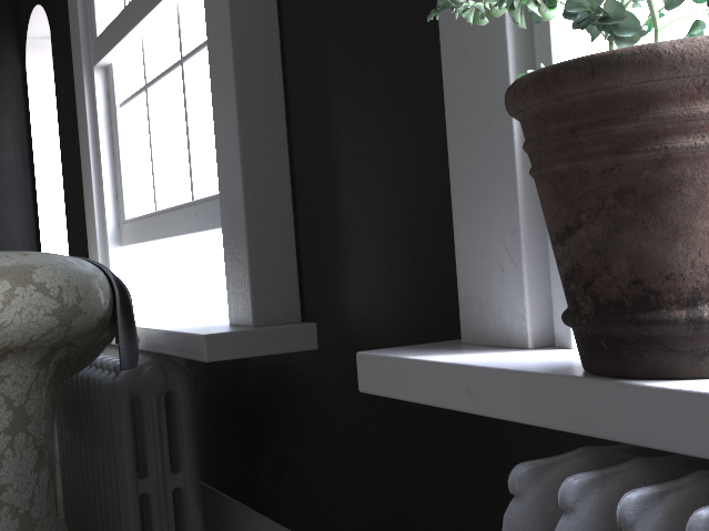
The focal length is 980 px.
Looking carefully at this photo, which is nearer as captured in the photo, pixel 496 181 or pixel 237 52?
pixel 496 181

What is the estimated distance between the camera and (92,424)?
3102 mm

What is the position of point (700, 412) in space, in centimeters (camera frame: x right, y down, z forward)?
(34, 14, 97)

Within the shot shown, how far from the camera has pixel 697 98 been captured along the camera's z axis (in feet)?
3.25

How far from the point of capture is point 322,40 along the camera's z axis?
7.57 feet

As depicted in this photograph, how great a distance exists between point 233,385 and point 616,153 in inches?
84.5

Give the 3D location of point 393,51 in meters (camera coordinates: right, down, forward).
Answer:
(0.08, -0.44, 2.02)

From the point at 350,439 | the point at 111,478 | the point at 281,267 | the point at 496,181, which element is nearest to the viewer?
the point at 496,181

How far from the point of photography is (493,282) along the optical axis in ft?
5.02

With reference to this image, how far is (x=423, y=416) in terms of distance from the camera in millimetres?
2019

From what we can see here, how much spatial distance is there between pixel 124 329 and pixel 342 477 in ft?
2.08

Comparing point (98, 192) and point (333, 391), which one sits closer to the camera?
point (333, 391)

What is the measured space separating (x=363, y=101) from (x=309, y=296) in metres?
0.56

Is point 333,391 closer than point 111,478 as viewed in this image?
Yes

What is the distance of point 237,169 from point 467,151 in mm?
1015

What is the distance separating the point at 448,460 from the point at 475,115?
0.73 metres

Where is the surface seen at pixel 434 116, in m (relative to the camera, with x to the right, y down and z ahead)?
(0.15, -0.28, 1.90)

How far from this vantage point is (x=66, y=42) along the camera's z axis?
15.8ft

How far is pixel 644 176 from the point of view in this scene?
1.02 m

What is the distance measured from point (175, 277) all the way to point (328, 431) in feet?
6.19

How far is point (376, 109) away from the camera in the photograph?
210cm

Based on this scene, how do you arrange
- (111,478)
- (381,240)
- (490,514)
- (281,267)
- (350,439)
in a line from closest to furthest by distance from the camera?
1. (490,514)
2. (381,240)
3. (350,439)
4. (281,267)
5. (111,478)

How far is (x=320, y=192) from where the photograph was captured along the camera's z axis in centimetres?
238
